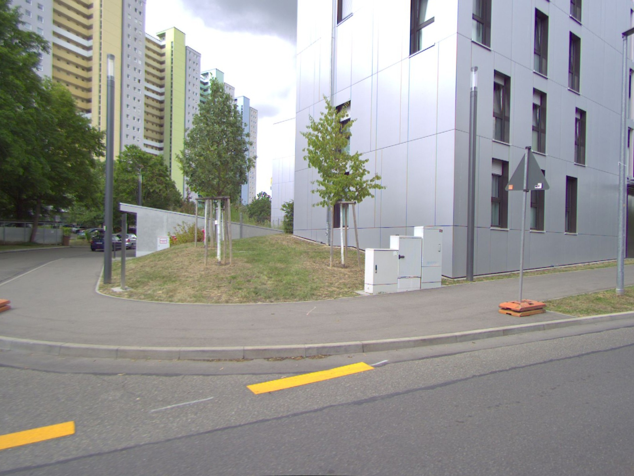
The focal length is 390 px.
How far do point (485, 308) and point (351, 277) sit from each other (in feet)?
12.5

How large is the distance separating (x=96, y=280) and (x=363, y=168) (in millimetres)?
8384

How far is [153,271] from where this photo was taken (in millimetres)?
10829

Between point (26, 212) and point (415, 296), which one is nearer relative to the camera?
point (415, 296)

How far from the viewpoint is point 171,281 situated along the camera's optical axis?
9.45 meters

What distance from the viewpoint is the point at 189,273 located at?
1009cm

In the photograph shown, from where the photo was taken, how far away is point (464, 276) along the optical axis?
11.4 meters

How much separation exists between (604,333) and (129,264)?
43.8 feet

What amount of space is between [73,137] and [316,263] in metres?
34.1

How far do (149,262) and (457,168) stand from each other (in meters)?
10.3

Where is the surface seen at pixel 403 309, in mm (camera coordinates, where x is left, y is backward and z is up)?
(-1594, -7203, -1274)

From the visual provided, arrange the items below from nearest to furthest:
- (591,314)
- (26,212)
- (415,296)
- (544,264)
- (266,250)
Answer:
1. (591,314)
2. (415,296)
3. (266,250)
4. (544,264)
5. (26,212)

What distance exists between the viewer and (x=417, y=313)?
6889 millimetres

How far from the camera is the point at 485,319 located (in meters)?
6.61

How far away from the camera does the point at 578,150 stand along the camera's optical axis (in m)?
17.2

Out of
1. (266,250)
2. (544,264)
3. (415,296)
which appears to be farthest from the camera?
(544,264)

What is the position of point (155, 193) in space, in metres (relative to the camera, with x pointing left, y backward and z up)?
(21.87, -52.26, 5.78)

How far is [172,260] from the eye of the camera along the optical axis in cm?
1251

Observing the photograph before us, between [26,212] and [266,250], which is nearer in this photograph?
[266,250]

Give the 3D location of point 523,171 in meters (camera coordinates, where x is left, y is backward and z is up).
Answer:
(-3.88, -7.42, 1.19)

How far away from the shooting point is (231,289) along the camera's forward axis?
28.5 feet

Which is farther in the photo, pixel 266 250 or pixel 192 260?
pixel 266 250

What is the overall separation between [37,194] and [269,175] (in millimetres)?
24165
